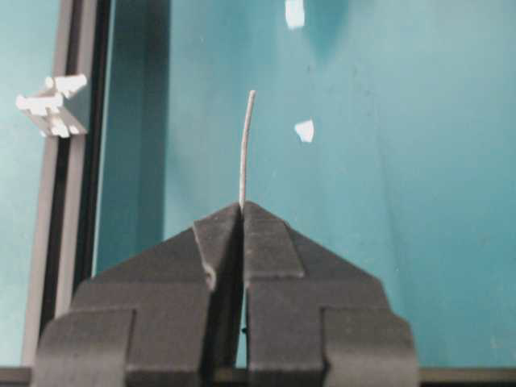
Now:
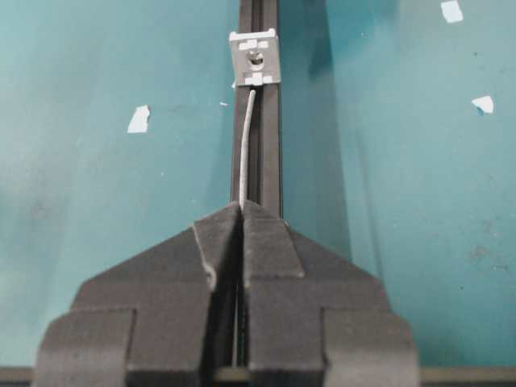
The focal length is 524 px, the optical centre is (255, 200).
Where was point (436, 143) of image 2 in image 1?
[253, 175]
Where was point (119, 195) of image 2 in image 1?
out of view
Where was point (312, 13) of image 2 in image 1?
[155, 10]
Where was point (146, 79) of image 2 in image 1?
out of view
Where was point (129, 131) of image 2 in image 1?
out of view
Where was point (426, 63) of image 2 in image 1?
[258, 80]
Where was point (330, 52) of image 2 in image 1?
[168, 62]
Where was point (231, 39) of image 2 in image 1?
[20, 107]
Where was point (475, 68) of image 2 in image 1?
[304, 89]
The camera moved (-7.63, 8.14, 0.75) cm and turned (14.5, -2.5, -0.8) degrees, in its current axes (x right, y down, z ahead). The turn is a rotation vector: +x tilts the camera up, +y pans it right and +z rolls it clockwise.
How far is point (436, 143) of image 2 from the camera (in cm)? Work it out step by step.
In image 1: (253, 175)
Lens distortion: small
Without the rotation = (253, 175) rotated by (-14.5, 2.5, 0.8) degrees = (276, 309)
Parallax in y = 309 - 143 = 166 px
Pixels from centre = 309 - 200 = 109 px
Depth = (focal length * move down - pixels from centre * move ahead) / parallax = (524 * 8.14 - 109 * 0.75) / 166 = (4265.36 - 81.75) / 166 = 4183.61 / 166 = 25.2 cm
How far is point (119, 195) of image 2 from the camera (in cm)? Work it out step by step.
In image 1: out of view, so can't triangulate
Depth ≈ 25.6 cm
